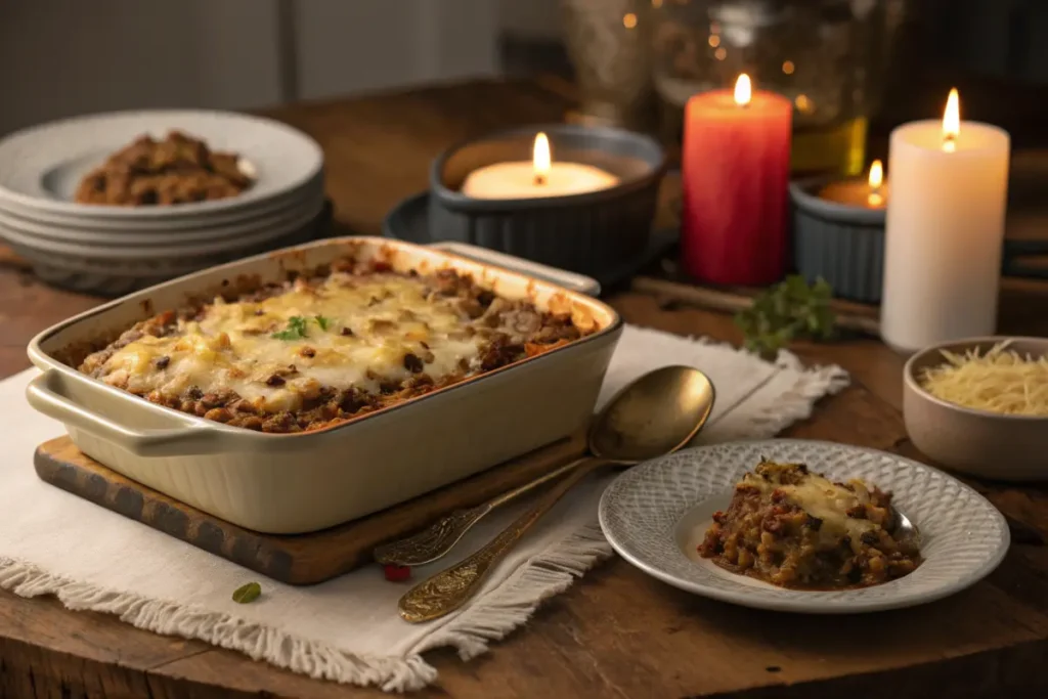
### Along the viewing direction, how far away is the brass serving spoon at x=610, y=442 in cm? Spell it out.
One hundred eighteen centimetres

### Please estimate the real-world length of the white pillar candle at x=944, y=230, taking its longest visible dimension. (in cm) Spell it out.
Fifteen centimetres

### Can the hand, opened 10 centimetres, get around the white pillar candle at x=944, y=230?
Yes

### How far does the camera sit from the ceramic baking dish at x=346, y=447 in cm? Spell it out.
One hundred five centimetres

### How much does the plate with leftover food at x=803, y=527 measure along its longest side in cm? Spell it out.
Nineteen centimetres

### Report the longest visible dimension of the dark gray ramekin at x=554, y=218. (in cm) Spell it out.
Fourteen centimetres

